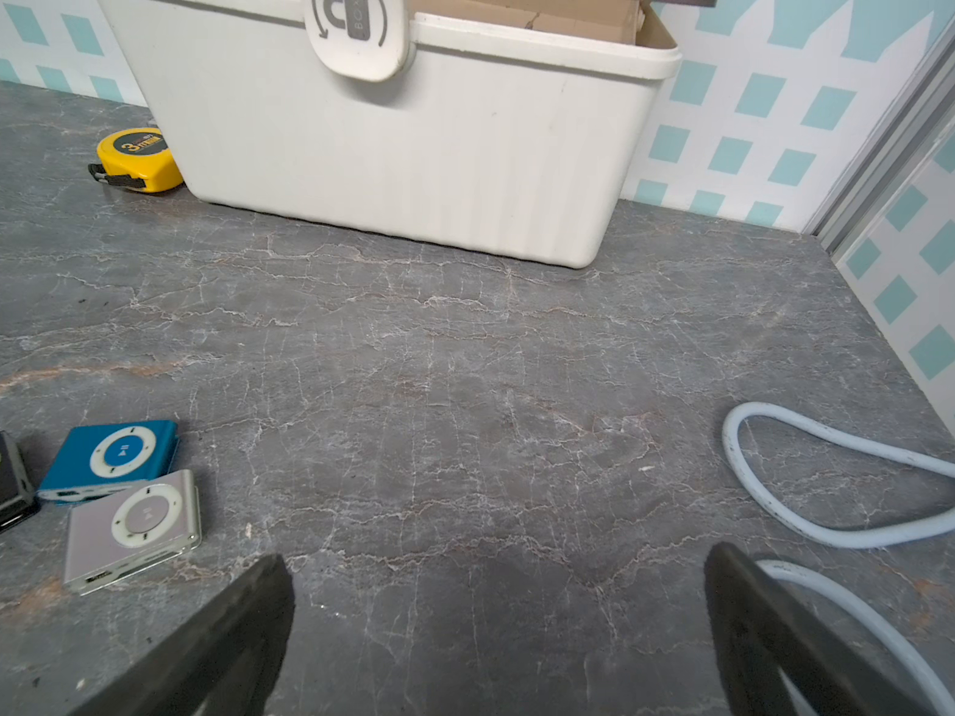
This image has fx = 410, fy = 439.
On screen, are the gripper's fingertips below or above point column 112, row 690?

Above

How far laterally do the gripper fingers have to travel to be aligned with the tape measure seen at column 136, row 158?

Left 26.0 centimeters

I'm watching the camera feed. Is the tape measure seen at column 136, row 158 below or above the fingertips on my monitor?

Above

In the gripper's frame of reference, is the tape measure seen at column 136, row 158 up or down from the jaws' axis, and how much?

Up 7.4 centimeters

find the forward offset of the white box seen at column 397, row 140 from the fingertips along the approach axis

21.0 centimeters

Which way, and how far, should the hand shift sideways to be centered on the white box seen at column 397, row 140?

Left 5.9 centimeters

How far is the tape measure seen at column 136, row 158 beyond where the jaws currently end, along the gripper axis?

26.0 centimeters

